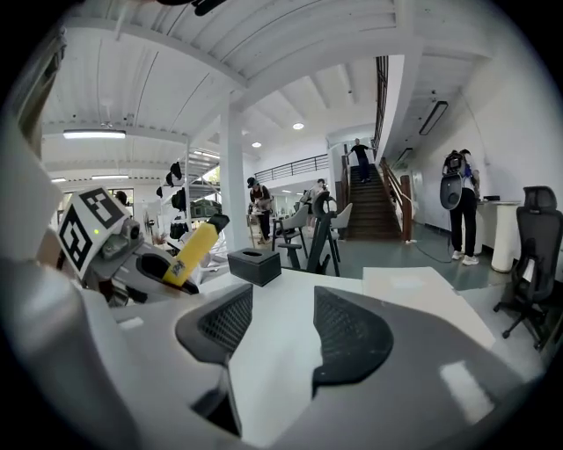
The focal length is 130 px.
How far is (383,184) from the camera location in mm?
3566

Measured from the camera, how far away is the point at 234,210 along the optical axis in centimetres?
159.2

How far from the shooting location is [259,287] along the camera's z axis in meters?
0.425

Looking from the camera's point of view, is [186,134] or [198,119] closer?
[198,119]

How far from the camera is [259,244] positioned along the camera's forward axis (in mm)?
2942

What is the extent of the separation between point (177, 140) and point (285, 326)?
349.3cm

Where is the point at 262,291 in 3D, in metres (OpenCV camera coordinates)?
(-0.075, 0.234, 0.406)

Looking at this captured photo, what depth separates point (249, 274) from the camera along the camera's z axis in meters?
0.455

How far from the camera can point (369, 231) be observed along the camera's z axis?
9.122ft

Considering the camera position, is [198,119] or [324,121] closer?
[198,119]

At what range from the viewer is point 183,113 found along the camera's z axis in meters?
1.558

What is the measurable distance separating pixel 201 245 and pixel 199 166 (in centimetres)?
223.3

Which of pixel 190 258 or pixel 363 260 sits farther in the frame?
pixel 363 260

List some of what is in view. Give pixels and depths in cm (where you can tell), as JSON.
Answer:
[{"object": "staircase", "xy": [374, 198], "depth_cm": 347.3}, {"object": "person", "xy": [360, 159]}]

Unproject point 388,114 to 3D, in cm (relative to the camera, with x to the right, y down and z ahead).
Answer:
(207.7, -214.7, 182.0)

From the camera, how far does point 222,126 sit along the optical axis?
5.004 ft

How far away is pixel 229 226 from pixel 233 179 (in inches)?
23.40

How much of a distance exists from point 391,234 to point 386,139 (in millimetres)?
2305
